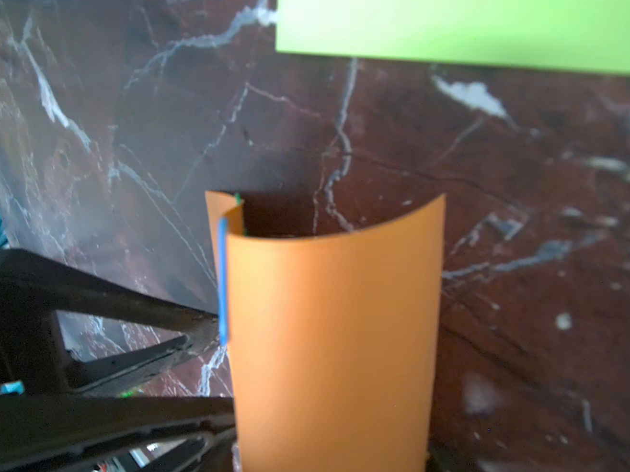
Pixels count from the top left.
Image-frame vertical shift to point the gripper at the lime green document: Up.
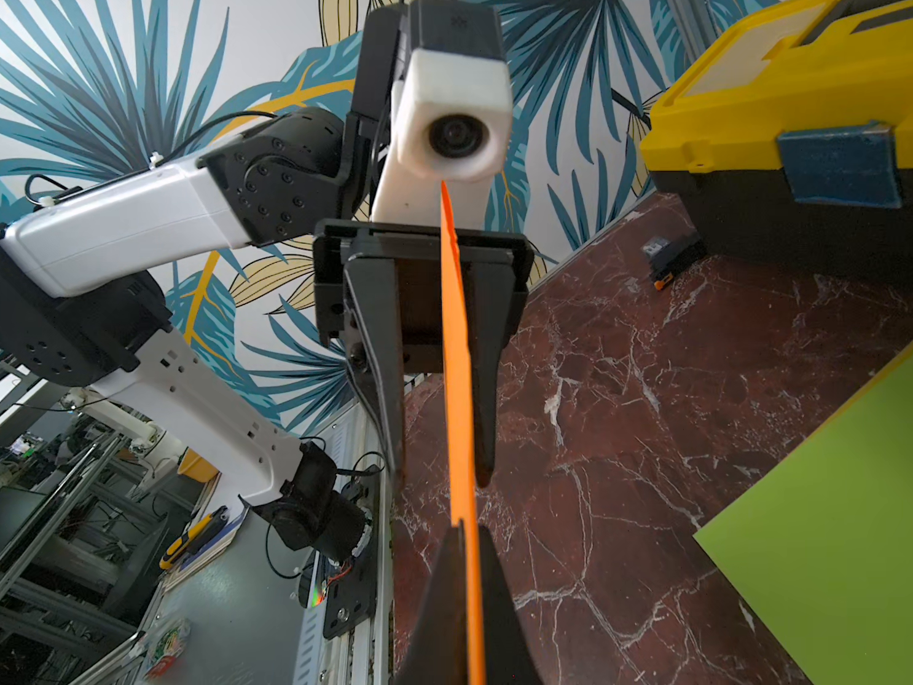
Image-frame vertical shift to point the gripper at the lime green document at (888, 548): Down.
